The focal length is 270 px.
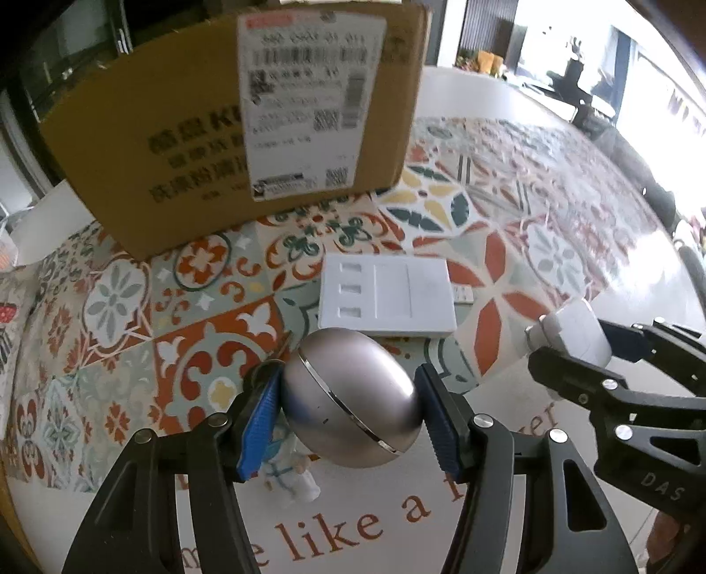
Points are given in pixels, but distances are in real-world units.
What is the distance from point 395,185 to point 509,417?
0.635 feet

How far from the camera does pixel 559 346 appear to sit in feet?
0.326

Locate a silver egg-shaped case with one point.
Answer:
(350, 397)

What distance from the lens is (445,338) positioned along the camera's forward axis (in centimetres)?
15.5

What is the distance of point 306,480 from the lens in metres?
0.115

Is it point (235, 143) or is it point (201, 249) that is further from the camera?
point (201, 249)

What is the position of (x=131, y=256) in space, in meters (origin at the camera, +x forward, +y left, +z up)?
(0.166, 0.178, 0.036)

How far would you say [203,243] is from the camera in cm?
18.5

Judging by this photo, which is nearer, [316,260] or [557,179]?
[316,260]

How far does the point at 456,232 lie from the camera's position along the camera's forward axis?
0.193 m

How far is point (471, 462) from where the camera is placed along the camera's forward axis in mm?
62

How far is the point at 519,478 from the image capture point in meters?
0.114

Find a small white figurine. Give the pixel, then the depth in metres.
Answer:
[291, 475], 0.118 metres

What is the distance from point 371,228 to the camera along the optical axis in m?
0.192

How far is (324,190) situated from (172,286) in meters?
0.133

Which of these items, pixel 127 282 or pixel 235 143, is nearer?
pixel 235 143

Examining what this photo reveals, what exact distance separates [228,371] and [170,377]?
0.142ft

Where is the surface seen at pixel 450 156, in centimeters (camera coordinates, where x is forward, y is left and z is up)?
(24.6, -10.7, 15.3)

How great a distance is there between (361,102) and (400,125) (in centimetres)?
3.6
